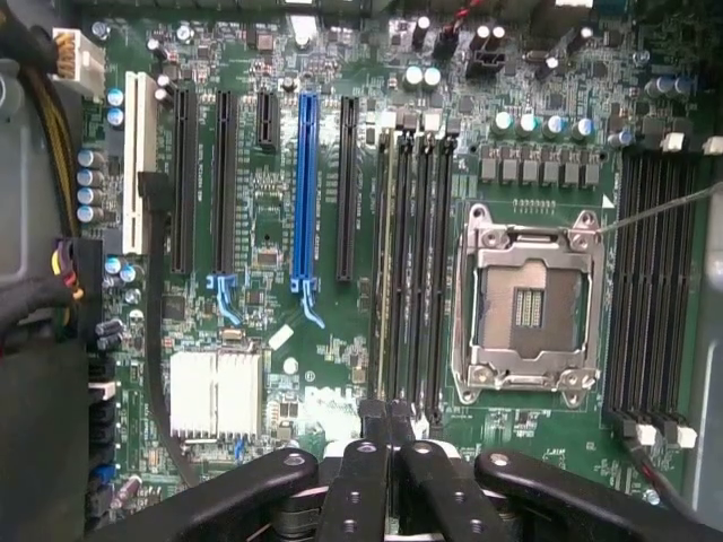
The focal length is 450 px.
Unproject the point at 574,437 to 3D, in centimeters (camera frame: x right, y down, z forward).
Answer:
(11.4, 8.6, 23.5)

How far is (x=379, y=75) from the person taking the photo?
22.4cm

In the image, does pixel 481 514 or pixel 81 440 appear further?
pixel 81 440

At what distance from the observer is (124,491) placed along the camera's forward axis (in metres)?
0.228

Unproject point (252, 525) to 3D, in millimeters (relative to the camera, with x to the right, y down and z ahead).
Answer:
(-22, 51, 89)

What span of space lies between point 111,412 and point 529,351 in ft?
0.718

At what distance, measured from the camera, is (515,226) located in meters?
0.224

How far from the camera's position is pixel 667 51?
225 millimetres

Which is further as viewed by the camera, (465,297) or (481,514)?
(465,297)

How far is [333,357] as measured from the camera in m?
0.231

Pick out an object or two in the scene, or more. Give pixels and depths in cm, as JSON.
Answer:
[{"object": "slim green ram strip", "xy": [384, 261], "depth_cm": 22.7}]

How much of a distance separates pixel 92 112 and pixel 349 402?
19.8cm

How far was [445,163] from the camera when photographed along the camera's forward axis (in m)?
0.224

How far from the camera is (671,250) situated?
0.229m

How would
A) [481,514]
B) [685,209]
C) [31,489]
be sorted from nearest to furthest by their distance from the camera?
[481,514] < [31,489] < [685,209]

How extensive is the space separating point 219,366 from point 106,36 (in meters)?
0.175

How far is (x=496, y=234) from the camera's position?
8.75 inches

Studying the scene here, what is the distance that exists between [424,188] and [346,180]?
4.0 centimetres
